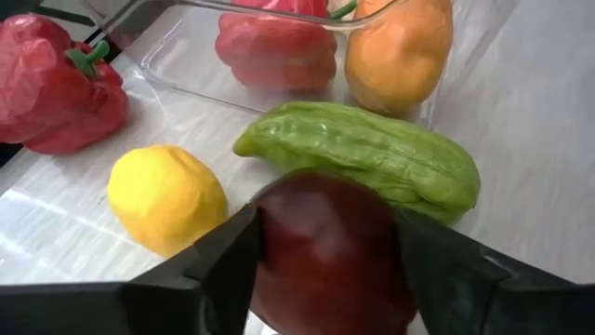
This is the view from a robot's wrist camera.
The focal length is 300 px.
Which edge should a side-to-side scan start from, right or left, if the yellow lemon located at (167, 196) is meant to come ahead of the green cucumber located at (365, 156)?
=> Left.
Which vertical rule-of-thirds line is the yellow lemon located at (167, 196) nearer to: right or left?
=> Left.
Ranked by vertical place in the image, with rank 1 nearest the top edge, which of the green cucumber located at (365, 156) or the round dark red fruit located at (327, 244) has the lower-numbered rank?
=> The green cucumber.
